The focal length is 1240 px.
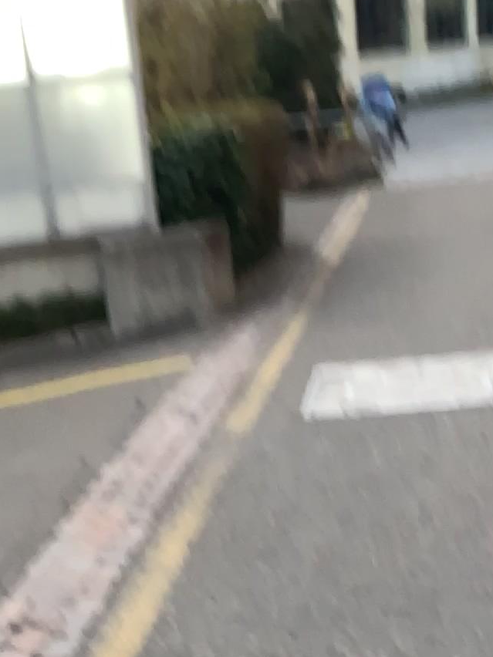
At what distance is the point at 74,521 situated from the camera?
14.9 feet

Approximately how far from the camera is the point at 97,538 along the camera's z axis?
433cm

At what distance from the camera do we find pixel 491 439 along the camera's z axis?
4940 millimetres

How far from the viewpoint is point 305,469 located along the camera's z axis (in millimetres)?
4846

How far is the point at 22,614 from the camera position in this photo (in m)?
3.71

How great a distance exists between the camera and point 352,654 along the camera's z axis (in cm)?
320
